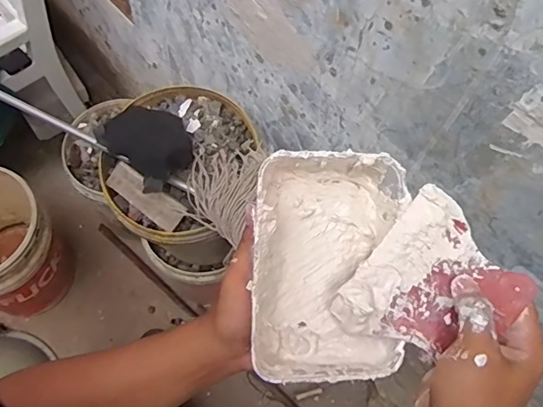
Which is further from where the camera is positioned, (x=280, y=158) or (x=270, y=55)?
(x=270, y=55)

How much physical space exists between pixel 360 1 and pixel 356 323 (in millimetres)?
453

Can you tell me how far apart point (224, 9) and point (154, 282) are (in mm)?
996

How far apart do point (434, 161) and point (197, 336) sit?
0.48m

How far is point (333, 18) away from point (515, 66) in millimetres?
268

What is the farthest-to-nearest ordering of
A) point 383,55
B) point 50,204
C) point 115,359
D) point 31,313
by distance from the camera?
point 50,204 > point 31,313 > point 383,55 > point 115,359

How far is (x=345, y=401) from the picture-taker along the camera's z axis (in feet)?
4.75

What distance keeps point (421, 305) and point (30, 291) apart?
123.0cm

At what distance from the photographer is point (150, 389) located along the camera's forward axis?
385 mm

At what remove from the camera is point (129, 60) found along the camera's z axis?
5.130 feet

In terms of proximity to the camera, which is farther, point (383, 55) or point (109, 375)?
point (383, 55)

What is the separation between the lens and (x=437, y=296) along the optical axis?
0.37 meters

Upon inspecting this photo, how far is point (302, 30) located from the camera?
0.77 meters

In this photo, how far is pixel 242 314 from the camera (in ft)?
1.21

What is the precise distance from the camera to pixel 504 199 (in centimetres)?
66.0

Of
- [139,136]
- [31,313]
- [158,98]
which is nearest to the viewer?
[139,136]

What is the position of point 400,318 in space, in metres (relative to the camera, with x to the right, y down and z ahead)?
(0.097, 0.086, 0.369)

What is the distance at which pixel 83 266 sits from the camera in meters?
1.55

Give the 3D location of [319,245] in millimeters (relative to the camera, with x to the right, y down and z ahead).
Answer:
(39, 35, 395)

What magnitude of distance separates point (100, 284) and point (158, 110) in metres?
0.83

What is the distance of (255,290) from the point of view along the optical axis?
348 mm

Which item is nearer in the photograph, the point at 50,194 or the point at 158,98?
the point at 158,98

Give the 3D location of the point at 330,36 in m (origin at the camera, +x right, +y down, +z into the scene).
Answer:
(0.087, -0.248, 0.725)
